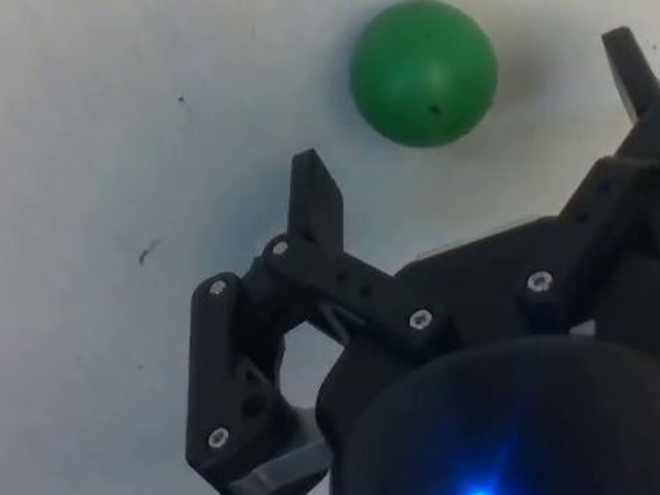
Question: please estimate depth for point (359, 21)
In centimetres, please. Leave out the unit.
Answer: 26.7

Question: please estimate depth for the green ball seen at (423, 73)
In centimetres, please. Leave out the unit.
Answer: 23.9

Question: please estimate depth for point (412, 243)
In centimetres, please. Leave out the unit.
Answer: 32.9

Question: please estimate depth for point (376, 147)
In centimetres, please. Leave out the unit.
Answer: 30.0

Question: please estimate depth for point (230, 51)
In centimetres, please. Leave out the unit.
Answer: 27.5

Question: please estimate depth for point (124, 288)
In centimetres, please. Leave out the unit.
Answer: 34.8

